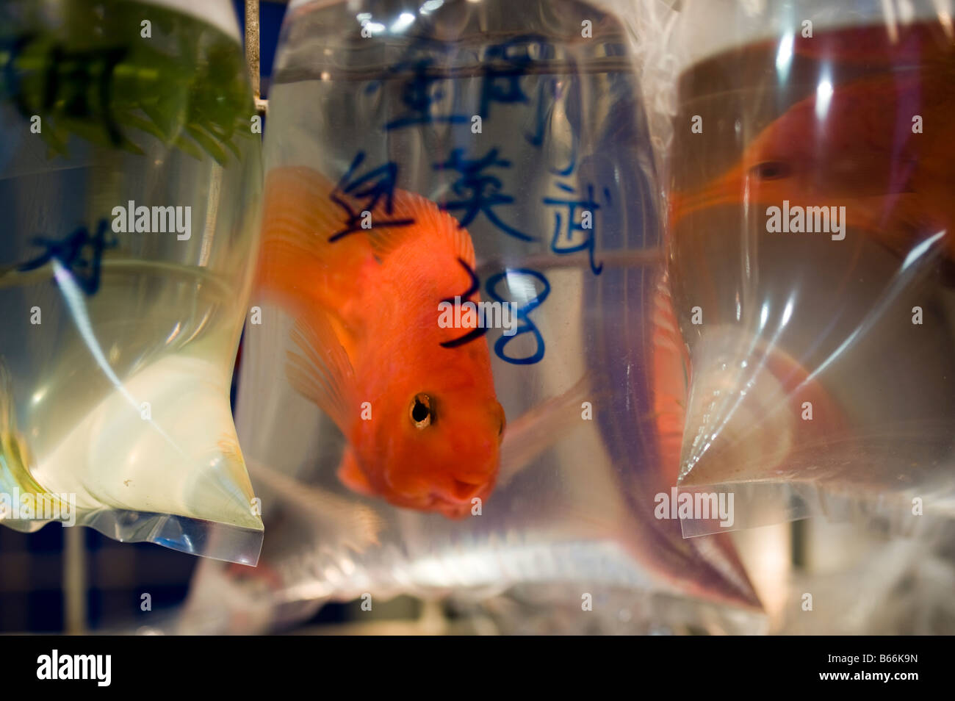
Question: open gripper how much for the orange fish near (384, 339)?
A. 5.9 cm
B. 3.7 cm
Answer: A. 5.9 cm

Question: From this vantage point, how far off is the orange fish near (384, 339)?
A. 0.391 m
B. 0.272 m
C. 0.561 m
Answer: A. 0.391 m

